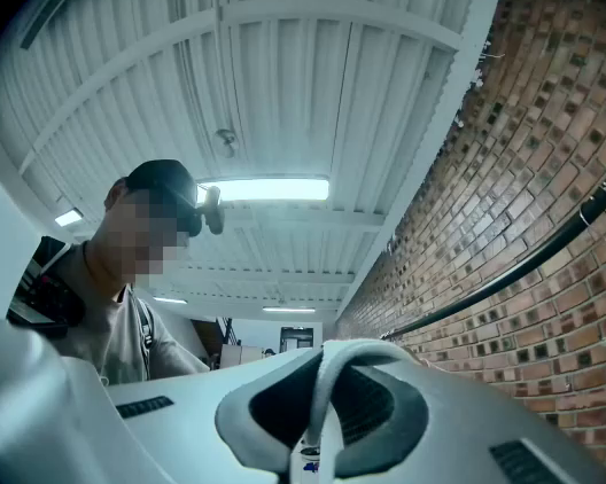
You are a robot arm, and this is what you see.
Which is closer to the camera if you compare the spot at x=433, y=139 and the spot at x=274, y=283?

The spot at x=433, y=139 is the nearer one.

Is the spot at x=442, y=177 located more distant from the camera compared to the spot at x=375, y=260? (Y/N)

N

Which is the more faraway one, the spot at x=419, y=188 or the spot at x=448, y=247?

That would be the spot at x=419, y=188.

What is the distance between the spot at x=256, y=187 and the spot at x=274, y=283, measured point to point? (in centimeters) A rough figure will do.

Straight line: 239 centimeters.

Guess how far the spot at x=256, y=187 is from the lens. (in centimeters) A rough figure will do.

Maybe 123 centimeters.

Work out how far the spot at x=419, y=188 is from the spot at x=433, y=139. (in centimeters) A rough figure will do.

Just about 35 centimeters.

